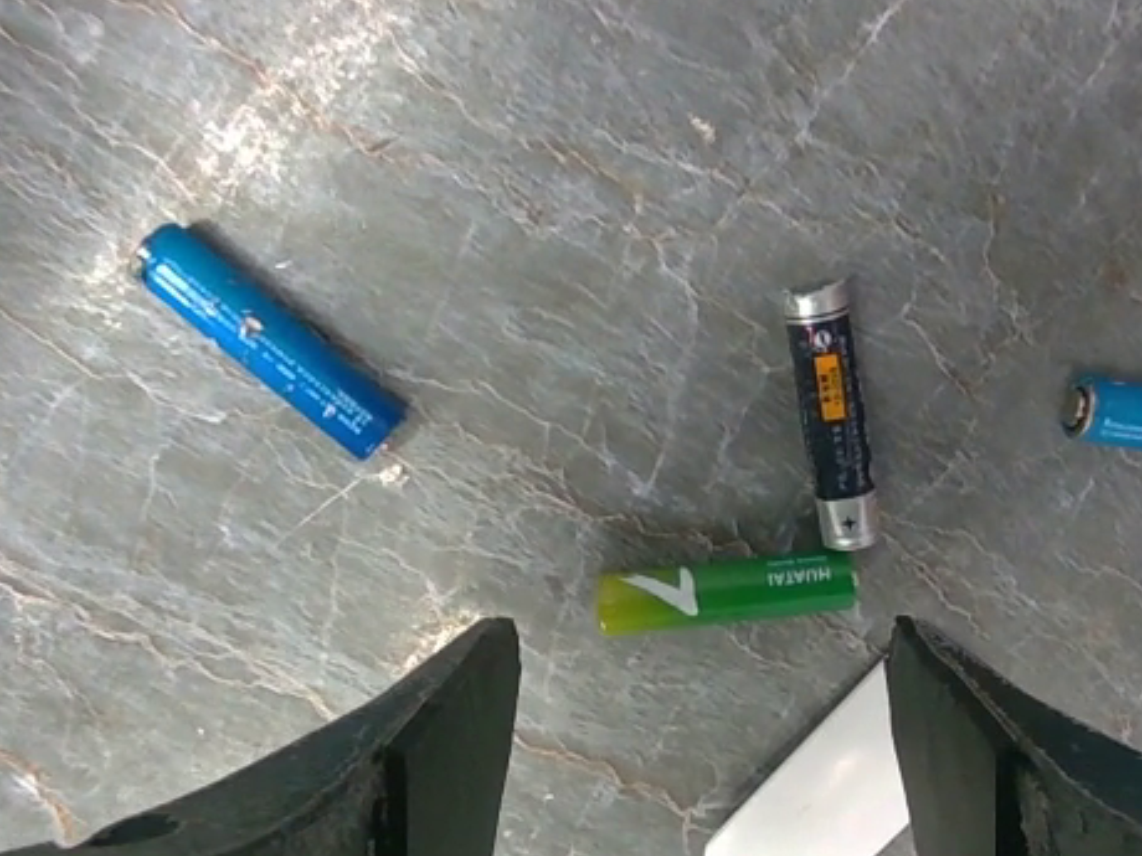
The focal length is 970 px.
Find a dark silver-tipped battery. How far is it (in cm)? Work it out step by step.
Position in the image: (820, 311)
Edges: (816, 286), (849, 549)
Span in pixels = √((849 - 816)² + (549 - 286)²) = 265 px
Actual span ≈ 4.2 cm
Distance from the camera = focal length × actual span / span in pixels = 970 × 4.2 / 265 = 15.4 cm
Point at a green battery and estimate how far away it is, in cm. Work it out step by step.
Position in the image: (753, 589)
Edges: (600, 605), (851, 578)
Span in pixels = √((851 - 600)² + (605 - 578)²) = 252 px
Actual span ≈ 4.2 cm
Distance from the camera = focal length × actual span / span in pixels = 970 × 4.2 / 252 = 16.2 cm
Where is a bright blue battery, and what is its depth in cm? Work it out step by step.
Position in the image: (179, 266)
Edges: (244, 365), (288, 311)
Span in pixels = √((288 - 244)² + (365 - 311)²) = 70 px
Actual span ≈ 1.0 cm
Distance from the camera = focal length × actual span / span in pixels = 970 × 1.0 / 70 = 13.9 cm
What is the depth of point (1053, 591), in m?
0.172
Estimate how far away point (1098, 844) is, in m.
0.070
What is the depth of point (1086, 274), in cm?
15.3
